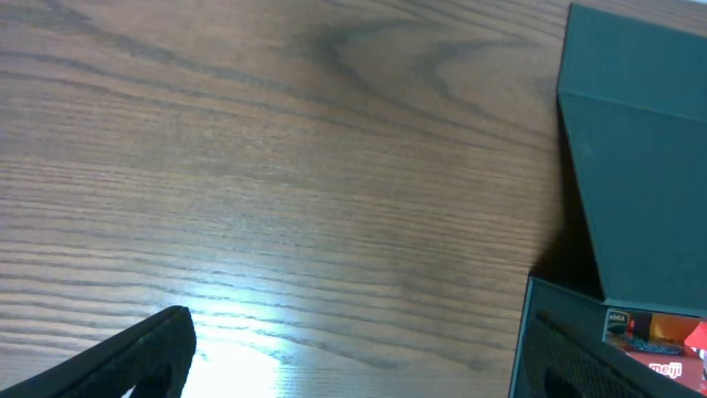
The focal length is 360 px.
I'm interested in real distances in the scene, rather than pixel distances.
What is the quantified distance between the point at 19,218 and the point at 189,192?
119mm

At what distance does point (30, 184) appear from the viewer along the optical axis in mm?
257

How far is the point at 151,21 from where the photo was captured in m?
0.27

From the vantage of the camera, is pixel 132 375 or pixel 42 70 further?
pixel 42 70

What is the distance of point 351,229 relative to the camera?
292 mm

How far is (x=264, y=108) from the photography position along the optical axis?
280 mm

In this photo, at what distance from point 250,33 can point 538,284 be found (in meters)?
0.31

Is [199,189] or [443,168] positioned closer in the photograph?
[199,189]

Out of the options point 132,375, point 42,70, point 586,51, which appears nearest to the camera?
point 132,375

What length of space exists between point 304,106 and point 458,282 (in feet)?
0.64

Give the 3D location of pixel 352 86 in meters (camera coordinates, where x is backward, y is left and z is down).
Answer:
(-0.289, 0.003, -0.091)

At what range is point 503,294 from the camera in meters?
0.31

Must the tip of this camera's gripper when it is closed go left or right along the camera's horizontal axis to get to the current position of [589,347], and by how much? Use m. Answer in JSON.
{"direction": "right", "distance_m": 0.048}

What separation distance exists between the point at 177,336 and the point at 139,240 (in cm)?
21.6

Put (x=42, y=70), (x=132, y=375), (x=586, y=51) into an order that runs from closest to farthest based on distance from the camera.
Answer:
(x=132, y=375), (x=42, y=70), (x=586, y=51)

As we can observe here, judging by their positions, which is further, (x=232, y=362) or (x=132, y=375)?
(x=232, y=362)

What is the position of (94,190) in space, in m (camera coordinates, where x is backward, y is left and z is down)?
(-0.263, 0.194, -0.007)

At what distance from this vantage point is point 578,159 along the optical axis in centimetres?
28.3

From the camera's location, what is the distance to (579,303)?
0.26 metres

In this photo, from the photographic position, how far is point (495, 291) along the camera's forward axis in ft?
1.02

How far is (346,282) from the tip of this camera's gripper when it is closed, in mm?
200

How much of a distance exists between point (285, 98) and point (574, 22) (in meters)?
0.26

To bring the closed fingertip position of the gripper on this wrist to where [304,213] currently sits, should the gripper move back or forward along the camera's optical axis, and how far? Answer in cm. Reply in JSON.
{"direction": "forward", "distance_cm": 19.1}

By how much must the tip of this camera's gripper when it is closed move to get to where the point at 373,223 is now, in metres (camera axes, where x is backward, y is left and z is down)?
(-0.199, -0.015, -0.014)

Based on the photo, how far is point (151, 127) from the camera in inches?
10.55

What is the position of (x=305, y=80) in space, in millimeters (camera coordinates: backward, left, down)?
(-283, 40, -94)

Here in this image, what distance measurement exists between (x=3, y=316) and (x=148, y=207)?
4.96 inches
